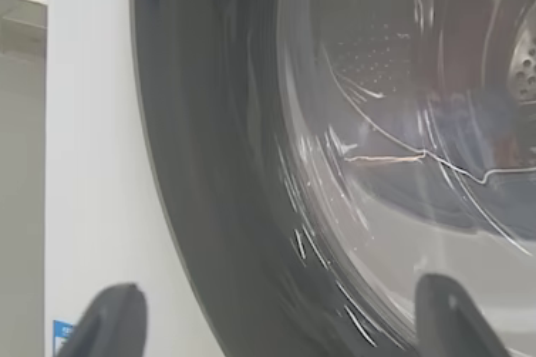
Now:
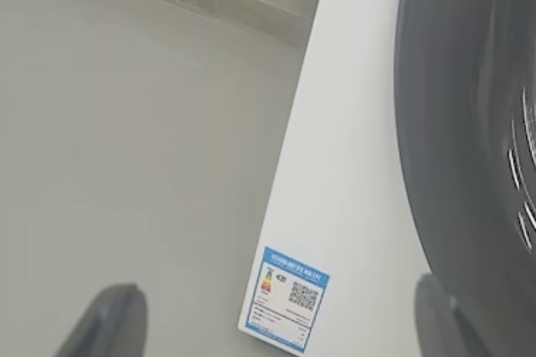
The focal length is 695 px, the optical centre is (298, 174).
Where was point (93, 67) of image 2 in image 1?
out of view
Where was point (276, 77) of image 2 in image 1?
hidden
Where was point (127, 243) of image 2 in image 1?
out of view
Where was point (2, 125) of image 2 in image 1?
out of view
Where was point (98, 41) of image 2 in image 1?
out of view
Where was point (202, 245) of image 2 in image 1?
out of view
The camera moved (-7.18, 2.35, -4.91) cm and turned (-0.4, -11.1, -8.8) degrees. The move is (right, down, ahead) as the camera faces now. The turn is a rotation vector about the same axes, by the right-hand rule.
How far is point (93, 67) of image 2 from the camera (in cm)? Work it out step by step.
Same point in image 1: out of view, so can't triangulate
Depth ≈ 105.2 cm
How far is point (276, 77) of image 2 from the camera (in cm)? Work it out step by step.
Same point in image 1: hidden, so can't triangulate
Depth ≈ 114.0 cm
